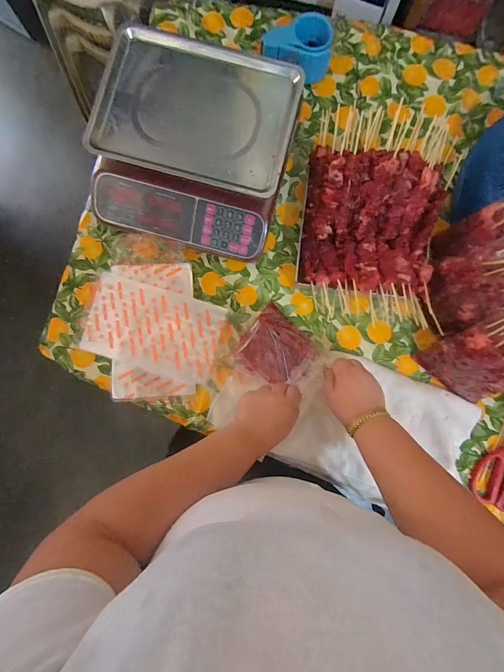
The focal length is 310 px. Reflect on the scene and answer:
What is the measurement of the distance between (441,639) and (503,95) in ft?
2.975

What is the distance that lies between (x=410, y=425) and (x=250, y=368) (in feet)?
1.024

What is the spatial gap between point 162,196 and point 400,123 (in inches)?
20.17

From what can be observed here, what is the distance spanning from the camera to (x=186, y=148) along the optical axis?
21.08 inches

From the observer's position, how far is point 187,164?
0.533 m

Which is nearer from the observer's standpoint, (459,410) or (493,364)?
(493,364)

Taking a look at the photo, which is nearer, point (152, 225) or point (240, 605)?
point (240, 605)

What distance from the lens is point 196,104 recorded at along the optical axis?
0.539 metres

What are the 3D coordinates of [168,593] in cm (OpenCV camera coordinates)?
(-4.7, 14.5, 17.3)

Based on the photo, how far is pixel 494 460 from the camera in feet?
1.863

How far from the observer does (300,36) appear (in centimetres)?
58.4

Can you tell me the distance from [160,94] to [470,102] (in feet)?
1.997

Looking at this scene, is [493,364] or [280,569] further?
[493,364]

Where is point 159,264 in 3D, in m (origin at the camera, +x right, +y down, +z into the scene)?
(-0.180, -0.139, 0.596)

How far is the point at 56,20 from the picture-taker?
0.879 metres

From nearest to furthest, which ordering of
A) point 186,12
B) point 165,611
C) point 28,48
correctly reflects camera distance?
point 165,611 < point 186,12 < point 28,48

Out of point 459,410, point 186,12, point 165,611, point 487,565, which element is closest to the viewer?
point 165,611

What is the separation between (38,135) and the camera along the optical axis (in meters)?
1.357

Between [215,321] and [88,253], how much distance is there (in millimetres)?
281

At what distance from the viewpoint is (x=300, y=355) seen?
0.553m

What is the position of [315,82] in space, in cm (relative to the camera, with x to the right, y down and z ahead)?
(13.1, -52.2, 63.4)

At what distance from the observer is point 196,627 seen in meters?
0.158

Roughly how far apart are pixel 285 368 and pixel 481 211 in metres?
0.426
